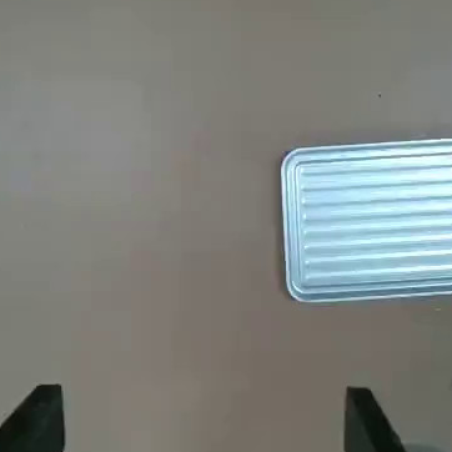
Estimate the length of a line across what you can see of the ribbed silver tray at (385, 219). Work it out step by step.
Physical span ≈ 19.6 cm
Edge pixels: (382, 143), (390, 295)
Span in pixels = √((390 − 382)² + (295 − 143)²) = 152 px
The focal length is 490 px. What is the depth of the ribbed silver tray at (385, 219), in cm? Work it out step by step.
Distance from the camera = focal length × physical span ÷ span in pixels = 490 × 19.6 ÷ 152 = 63.2 cm
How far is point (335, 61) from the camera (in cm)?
59.7
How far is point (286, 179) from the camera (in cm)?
60.4
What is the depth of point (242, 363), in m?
0.655
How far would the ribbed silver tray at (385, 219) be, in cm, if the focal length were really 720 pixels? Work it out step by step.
Distance from the camera = focal length × physical span ÷ span in pixels = 720 × 19.6 ÷ 152 = 92.8 cm
